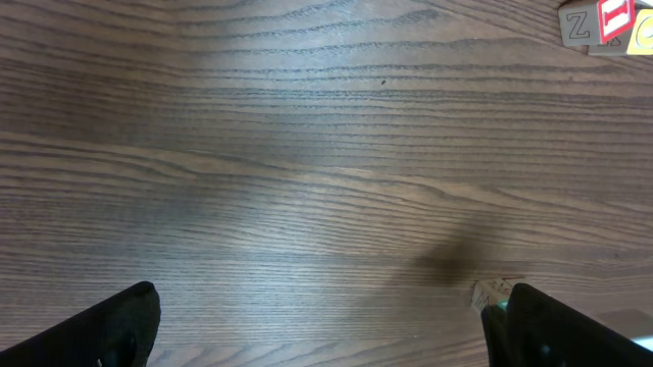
What's the fingertip-to-target distance if the target is the block at (493, 290)? Tell me briefly. The distance from the fingertips to the block at (493, 290) is 279 millimeters.
